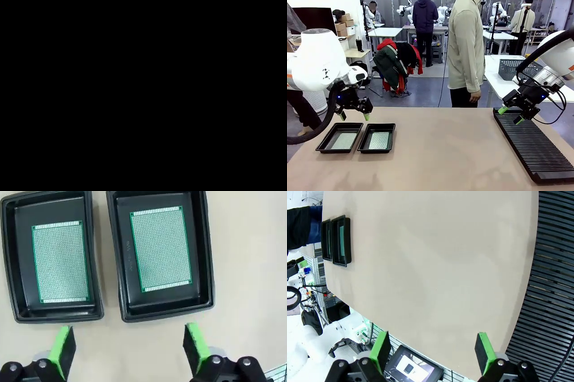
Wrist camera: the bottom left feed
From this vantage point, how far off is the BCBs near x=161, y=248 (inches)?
11.9

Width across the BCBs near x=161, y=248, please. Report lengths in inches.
3.1

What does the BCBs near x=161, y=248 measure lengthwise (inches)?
4.7

